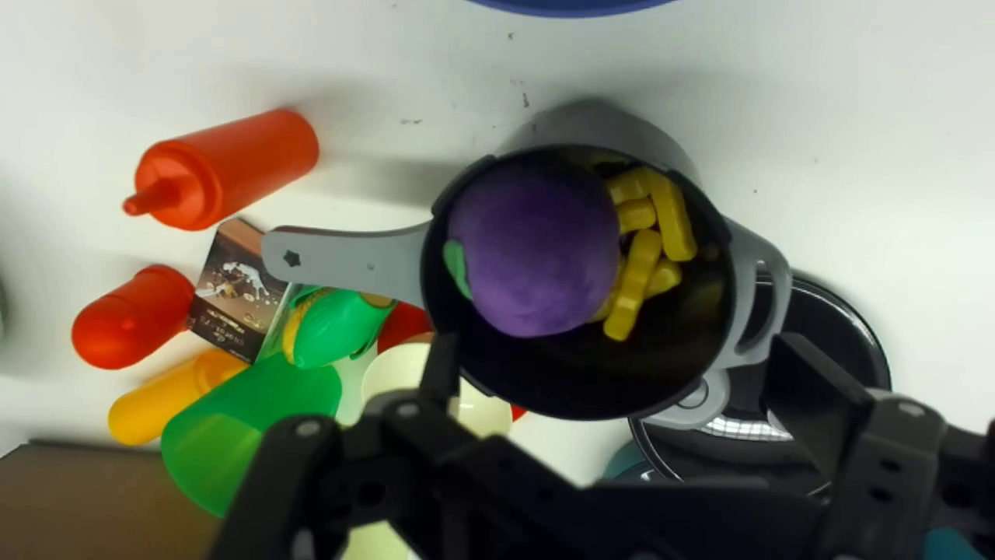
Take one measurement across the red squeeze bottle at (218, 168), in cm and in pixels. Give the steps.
Real size ≈ 3.6 cm
Edges: (207, 129), (231, 214)
Size in pixels = √((231 - 207)² + (214 - 129)²) = 88 px
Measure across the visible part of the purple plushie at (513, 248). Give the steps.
Real size ≈ 6.4 cm
Edges: (446, 259), (619, 233)
Size in pixels = √((619 - 446)² + (259 - 233)²) = 175 px
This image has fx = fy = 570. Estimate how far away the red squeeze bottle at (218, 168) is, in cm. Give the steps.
Distance = focal length × real size / size in pixels = 570 × 3.6 / 88 = 23.3 cm
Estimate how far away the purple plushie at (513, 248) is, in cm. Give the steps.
Distance = focal length × real size / size in pixels = 570 × 6.4 / 175 = 20.8 cm
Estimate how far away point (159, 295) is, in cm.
32.8
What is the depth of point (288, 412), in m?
0.30
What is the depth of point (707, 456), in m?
0.30
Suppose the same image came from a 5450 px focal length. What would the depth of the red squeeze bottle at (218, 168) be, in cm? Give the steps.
Distance = focal length × real size / size in pixels = 5450 × 3.6 / 88 = 223.0 cm
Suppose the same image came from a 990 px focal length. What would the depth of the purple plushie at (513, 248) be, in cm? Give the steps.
Distance = focal length × real size / size in pixels = 990 × 6.4 / 175 = 36.2 cm
